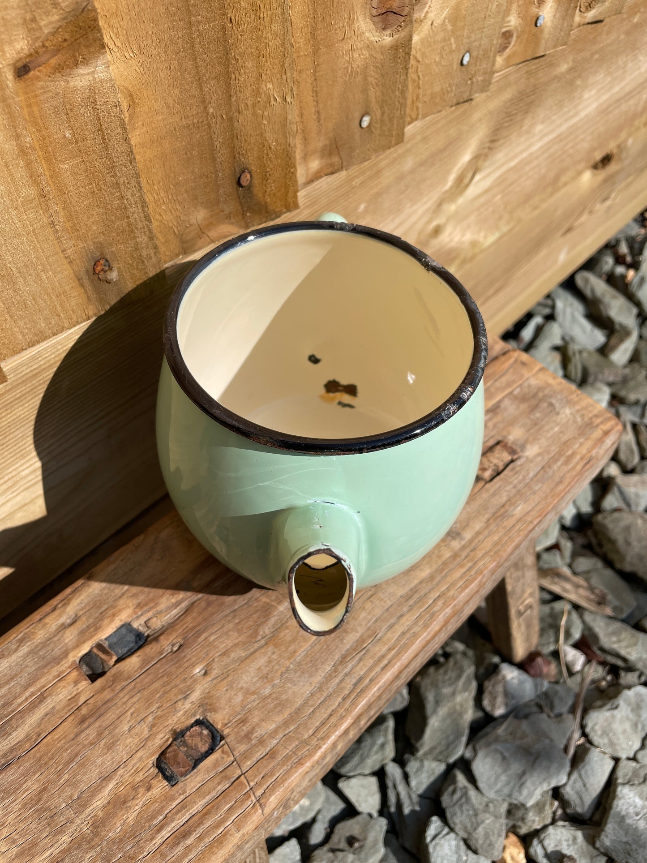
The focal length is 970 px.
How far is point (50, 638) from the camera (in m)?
0.442
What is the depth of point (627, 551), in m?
0.708
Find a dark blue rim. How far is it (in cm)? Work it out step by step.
Position in the image: (324, 442)
Edge pixels: (164, 343), (485, 362)
Apparent span = √((485 − 164)² + (362 − 343)²) = 322 px
Physical span ≈ 12.4 cm
Depth = focal length × physical span / apparent span = 970 × 12.4 / 322 = 37.4 cm
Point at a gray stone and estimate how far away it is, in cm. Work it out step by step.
Position in the image: (521, 755)
Edge pixels: (476, 780), (572, 727)
Apparent span = √((572 − 476)² + (780 − 727)²) = 110 px
Physical span ≈ 6.6 cm
Depth = focal length × physical span / apparent span = 970 × 6.6 / 110 = 58.2 cm
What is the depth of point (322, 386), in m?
0.524
